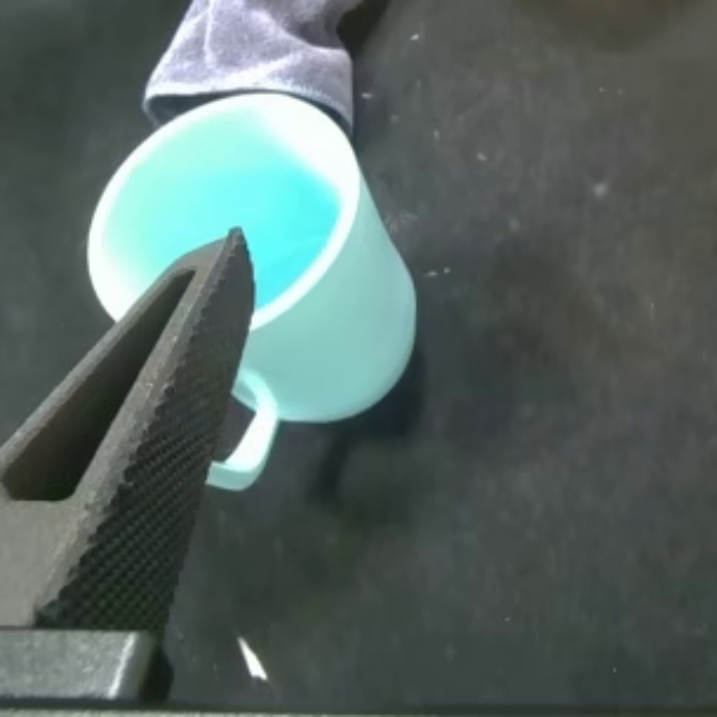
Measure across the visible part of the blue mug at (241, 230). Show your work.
Physical size ≈ 10.8 cm
Edge pixels: (130, 157), (413, 343)
Apparent size = √((413 − 130)² + (343 − 157)²) = 339 px
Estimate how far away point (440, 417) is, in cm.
27.2
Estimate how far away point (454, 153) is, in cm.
32.1
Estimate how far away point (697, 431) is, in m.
0.25
